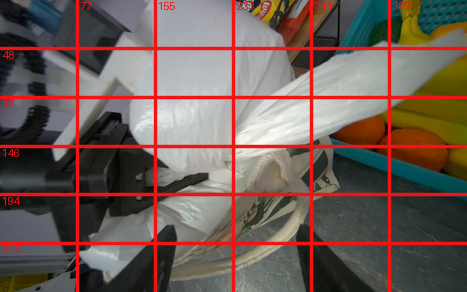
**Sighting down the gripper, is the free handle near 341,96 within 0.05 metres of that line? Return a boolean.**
false

